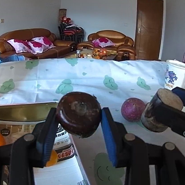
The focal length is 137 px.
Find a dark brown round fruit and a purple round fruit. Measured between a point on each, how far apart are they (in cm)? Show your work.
Dark brown round fruit: pixel (78, 116), depth: about 10.3 cm
Purple round fruit: pixel (132, 110), depth: about 24.1 cm
Offset in the image plane: about 10.7 cm
Depth offset = 24.1 - 10.3 = 13.8 cm
Straight-line distance = sqrt(offset in the image plane^2 + depth offset^2) = sqrt(10.7^2 + 13.8^2) = 17.5 cm
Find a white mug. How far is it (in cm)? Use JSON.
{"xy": [177, 76], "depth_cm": 36.1}
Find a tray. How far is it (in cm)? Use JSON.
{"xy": [11, 110], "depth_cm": 22.7}
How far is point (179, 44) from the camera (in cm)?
255.0
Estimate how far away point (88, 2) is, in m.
4.046
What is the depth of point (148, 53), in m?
3.944
